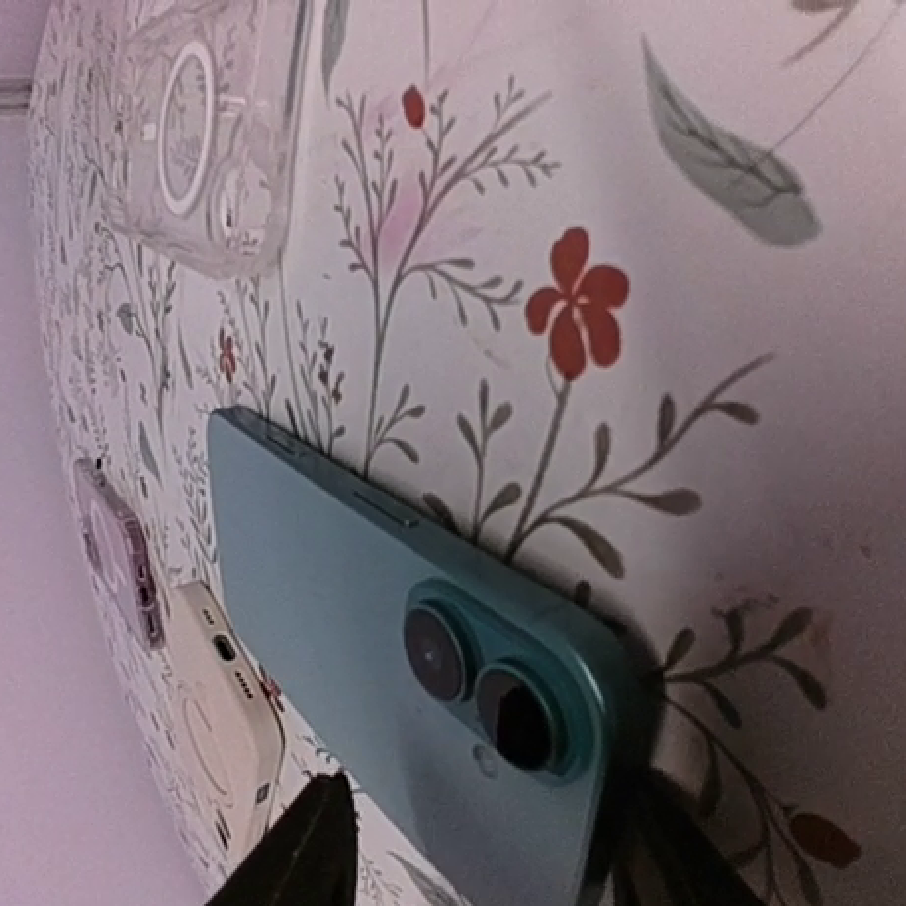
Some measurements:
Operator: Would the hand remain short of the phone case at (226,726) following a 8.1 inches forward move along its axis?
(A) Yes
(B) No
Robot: B
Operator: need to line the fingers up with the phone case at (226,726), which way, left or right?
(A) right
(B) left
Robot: B
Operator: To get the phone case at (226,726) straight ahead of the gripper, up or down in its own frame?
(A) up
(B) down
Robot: B
